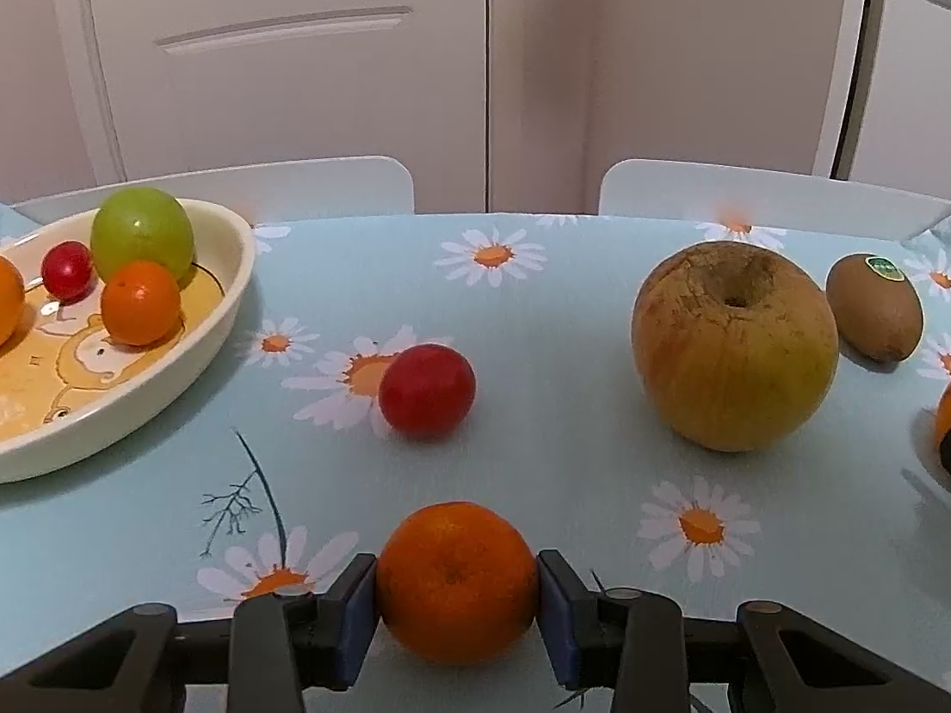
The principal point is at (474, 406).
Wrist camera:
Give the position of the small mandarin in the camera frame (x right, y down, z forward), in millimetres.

(0, 32, 131)

